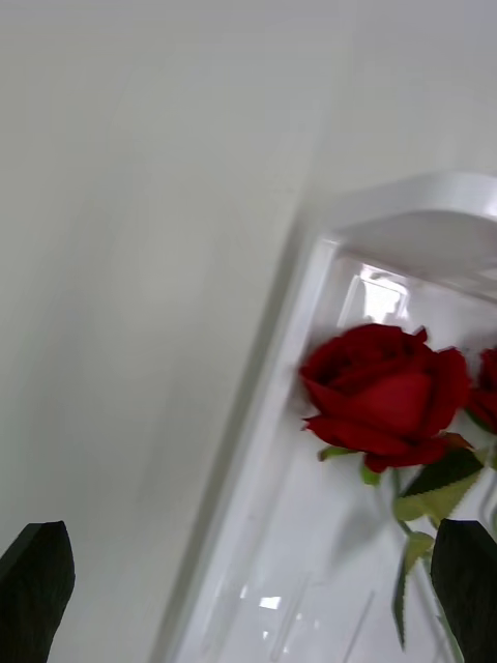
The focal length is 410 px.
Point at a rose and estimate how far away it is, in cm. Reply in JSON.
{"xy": [383, 399], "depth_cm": 19.2}
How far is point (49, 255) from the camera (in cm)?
26.0
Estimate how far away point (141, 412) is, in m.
0.272
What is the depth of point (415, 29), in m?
0.242
